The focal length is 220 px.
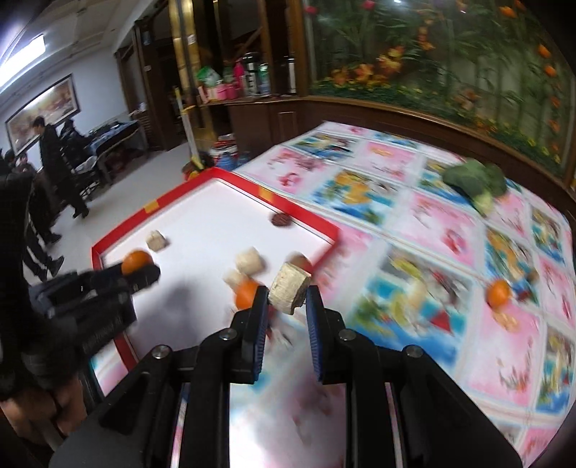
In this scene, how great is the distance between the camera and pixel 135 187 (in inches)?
90.40

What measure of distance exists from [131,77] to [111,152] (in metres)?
1.78

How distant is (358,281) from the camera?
224 mm

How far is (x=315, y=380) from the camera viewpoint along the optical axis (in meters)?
0.15

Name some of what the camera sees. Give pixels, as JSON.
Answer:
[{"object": "pale beige ridged chunk", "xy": [289, 288]}]

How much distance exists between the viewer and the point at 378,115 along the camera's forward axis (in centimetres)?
101.7

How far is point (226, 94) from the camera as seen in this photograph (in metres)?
1.50

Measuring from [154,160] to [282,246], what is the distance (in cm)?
360.0

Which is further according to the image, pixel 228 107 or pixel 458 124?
pixel 228 107

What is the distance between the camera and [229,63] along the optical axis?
1.56 metres

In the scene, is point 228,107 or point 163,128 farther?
point 163,128

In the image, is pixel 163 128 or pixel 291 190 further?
pixel 163 128

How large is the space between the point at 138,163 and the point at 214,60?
241.5 centimetres

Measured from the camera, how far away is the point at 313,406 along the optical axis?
13.9cm

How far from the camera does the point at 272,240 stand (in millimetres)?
271

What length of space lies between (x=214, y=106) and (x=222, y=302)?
6.810ft

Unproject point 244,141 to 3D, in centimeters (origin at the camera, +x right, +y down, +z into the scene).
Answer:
(-32.0, -75.5, 161.7)

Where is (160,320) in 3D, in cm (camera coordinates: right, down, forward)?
(-13.3, 8.8, 19.6)
